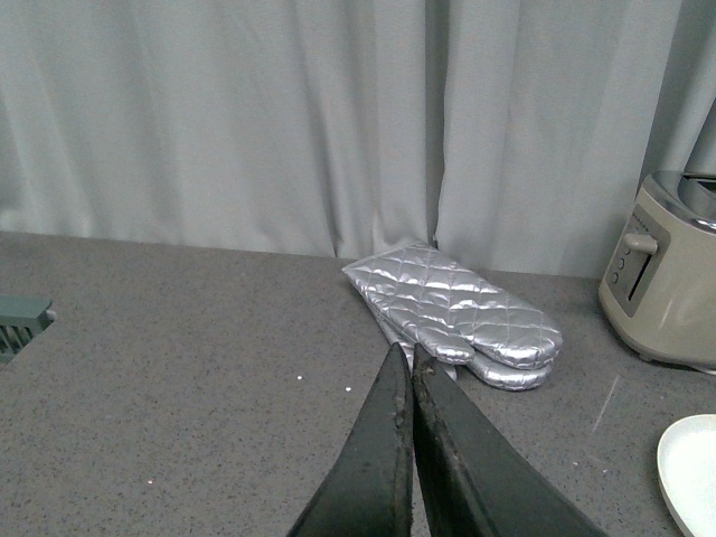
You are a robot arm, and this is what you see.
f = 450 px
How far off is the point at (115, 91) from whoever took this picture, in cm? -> about 59.4 centimetres
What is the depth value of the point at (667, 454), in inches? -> about 16.1 inches
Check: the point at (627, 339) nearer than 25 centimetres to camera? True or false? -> false
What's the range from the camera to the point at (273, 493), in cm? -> about 37.4 centimetres
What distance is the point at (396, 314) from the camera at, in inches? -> about 20.6 inches
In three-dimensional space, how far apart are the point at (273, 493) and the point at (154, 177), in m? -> about 0.495 metres
